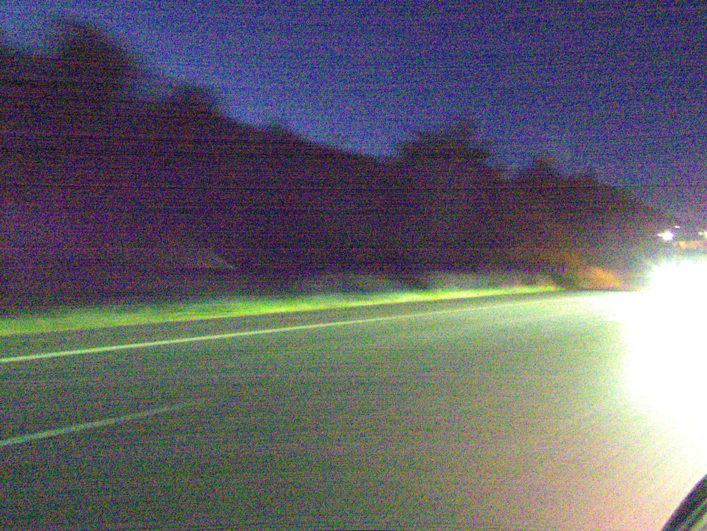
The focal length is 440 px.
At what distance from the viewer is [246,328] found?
9673mm

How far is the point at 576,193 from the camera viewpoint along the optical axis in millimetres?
44179

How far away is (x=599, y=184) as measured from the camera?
43601 millimetres

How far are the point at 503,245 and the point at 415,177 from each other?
8.56m

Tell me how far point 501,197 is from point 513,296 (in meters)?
15.7

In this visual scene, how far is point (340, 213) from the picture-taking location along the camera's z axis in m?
21.4

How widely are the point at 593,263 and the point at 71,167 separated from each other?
34.4 meters

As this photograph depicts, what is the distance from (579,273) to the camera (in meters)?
26.2

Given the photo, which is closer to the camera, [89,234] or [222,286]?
[222,286]

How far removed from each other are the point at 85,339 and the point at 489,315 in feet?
31.9

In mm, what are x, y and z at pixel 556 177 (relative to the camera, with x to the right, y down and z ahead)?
(18811, -7857, 40191)

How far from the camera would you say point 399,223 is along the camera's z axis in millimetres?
26280

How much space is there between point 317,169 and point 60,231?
12476mm

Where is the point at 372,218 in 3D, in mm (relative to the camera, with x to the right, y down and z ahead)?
(1101, -2531, 24709)

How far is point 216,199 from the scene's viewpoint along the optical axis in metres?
18.0

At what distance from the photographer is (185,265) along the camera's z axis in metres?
15.9

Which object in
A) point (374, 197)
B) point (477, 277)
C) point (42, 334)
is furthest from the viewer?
point (374, 197)

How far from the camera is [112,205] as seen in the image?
15996 millimetres

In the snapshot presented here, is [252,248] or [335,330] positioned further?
[252,248]

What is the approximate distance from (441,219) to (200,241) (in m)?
14.3

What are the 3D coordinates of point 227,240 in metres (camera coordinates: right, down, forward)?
(-4.83, -0.92, 17.00)

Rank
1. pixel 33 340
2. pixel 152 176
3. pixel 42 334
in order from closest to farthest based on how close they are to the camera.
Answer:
pixel 33 340 < pixel 42 334 < pixel 152 176

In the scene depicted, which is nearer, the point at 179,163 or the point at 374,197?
the point at 179,163
